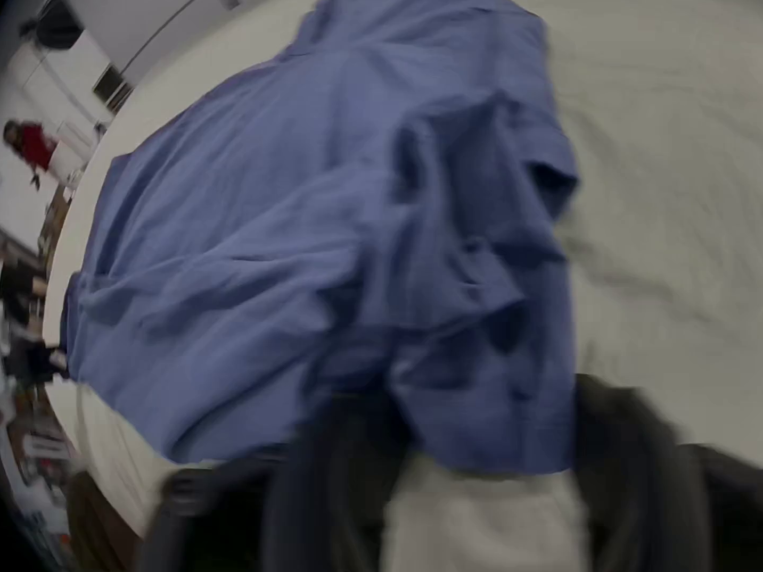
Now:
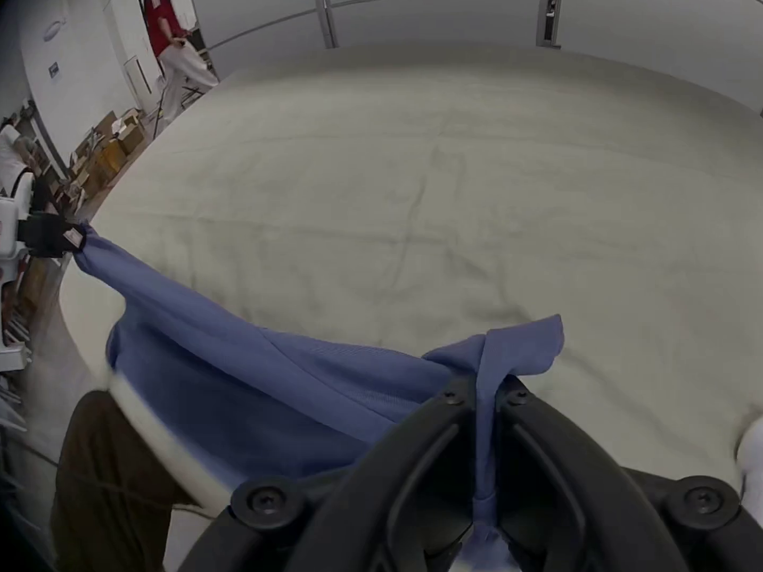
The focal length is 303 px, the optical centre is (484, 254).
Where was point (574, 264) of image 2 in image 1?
[587, 96]
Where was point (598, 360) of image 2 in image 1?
[697, 280]
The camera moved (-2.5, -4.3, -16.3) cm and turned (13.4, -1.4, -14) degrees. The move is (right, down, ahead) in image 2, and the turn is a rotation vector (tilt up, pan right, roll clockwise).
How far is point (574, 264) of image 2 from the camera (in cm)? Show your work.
In image 1: (587, 96)
Lens distortion: too large to triangulate
Depth ~ 31.2 cm
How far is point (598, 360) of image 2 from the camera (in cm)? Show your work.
In image 1: (697, 280)
Lens distortion: too large to triangulate
Depth ~ 25.5 cm
